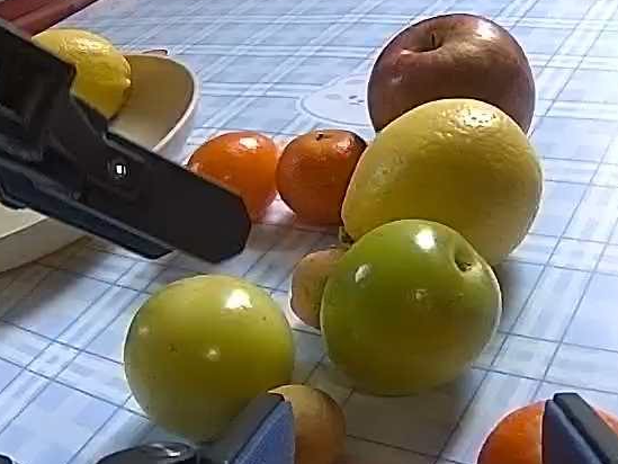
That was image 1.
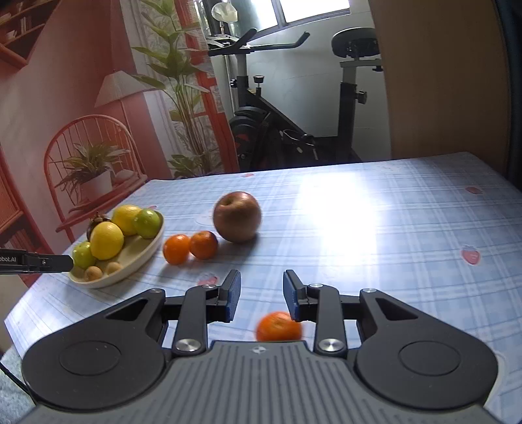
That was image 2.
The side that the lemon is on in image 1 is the right.
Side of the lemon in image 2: left.
